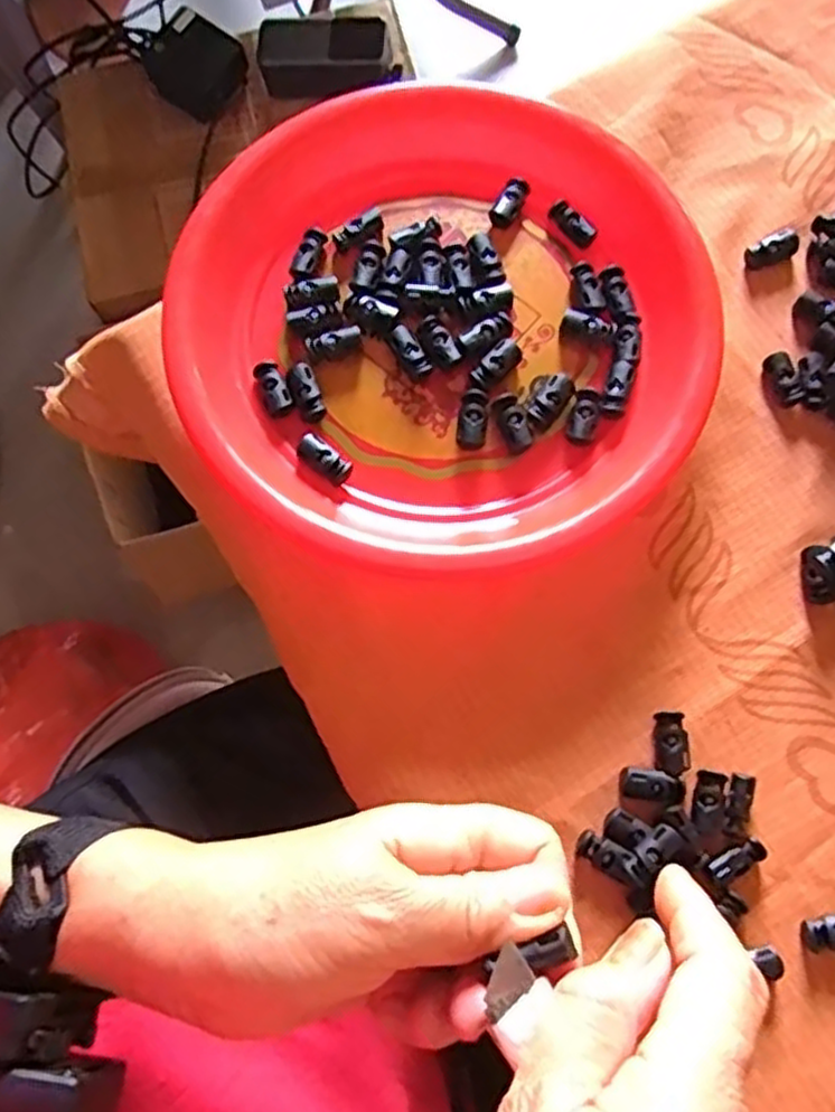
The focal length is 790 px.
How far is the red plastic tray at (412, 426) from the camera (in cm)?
39.4
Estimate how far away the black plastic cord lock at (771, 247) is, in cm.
42.3
